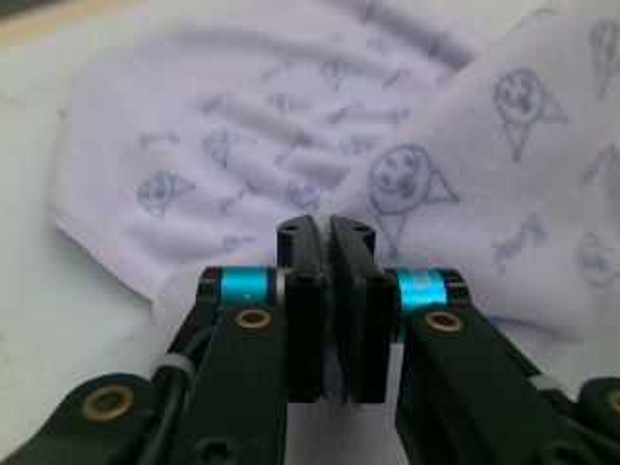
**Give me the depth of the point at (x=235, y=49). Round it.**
Depth: 30 centimetres.

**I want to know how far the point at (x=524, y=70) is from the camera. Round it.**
15 centimetres from the camera.

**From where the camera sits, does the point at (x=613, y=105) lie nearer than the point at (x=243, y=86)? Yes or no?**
yes

